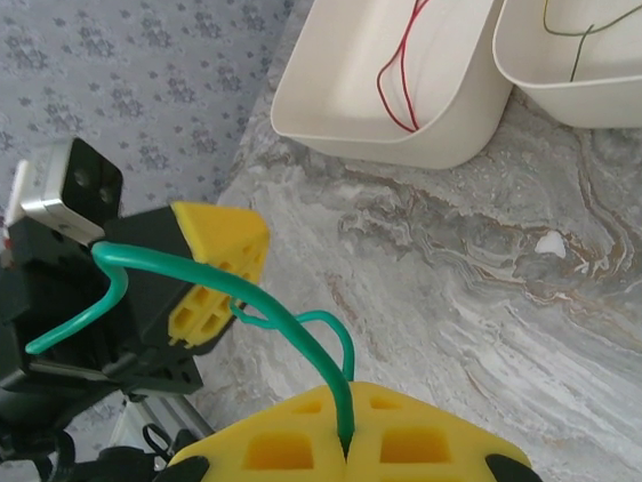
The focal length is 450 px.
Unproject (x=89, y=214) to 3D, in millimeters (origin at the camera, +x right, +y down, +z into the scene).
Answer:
(-116, -14, 229)

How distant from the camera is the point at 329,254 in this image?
0.47 meters

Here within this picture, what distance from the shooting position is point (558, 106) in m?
0.28

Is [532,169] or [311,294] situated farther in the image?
[311,294]

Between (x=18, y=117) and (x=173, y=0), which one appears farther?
(x=173, y=0)

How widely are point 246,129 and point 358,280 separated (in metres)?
0.39

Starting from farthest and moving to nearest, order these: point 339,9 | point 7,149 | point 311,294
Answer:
point 7,149
point 339,9
point 311,294

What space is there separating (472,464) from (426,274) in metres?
0.32

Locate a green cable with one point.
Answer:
(348, 396)

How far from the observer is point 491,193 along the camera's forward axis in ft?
1.15

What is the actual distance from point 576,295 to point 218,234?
230 mm

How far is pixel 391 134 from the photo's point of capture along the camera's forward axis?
0.45 m

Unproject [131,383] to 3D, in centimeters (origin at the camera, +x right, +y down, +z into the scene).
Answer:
(-8.1, 6.1, 19.4)

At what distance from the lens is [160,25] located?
2.224ft

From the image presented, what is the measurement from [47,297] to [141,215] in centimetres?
4.8

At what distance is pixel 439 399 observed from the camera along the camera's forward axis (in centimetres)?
33.0

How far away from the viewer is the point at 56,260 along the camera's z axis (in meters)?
0.18

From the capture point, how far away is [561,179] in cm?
31.0
